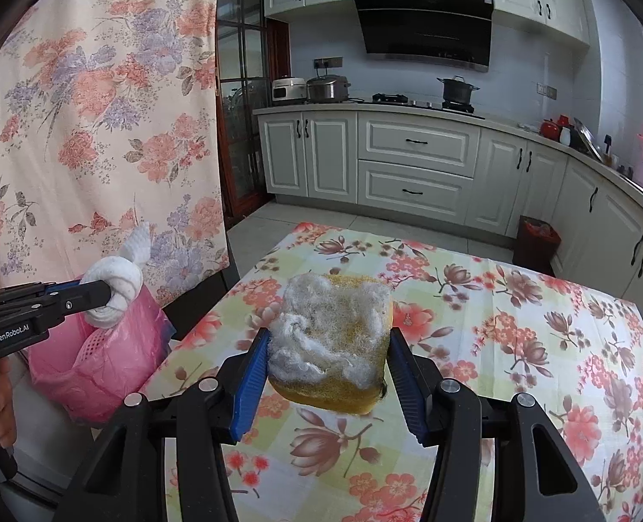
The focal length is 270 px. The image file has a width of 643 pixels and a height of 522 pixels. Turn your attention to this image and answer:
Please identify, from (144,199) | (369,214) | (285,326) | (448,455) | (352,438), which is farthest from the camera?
(369,214)

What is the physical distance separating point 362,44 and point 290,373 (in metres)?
2.290

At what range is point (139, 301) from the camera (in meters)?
0.288

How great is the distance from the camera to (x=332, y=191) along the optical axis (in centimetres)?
183.8

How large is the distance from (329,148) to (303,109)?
1.074 feet

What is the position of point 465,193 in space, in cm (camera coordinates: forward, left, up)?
(140.6, -86.8, 41.7)

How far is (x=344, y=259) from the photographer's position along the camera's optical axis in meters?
0.436

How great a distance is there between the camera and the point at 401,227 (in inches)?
67.33

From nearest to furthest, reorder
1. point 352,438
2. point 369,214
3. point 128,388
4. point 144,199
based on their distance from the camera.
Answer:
point 352,438 → point 128,388 → point 144,199 → point 369,214

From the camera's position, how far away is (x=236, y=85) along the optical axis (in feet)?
5.535

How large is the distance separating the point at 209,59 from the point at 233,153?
1.496 m

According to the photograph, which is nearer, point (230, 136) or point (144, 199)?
point (144, 199)

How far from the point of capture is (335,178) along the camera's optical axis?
1.764m

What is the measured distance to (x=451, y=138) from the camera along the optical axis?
1275 mm

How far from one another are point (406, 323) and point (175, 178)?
57.9 cm

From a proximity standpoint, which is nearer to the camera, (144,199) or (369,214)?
(144,199)

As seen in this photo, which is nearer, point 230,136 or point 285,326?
point 285,326

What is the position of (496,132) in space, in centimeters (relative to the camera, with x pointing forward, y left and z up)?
(111.6, -96.9, 73.1)

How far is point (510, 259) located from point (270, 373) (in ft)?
5.793

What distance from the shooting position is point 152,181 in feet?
1.607

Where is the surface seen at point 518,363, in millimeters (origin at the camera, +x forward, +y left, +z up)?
(242, -242, -124)

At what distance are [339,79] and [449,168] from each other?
3.171 ft

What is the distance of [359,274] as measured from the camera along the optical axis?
0.402 m
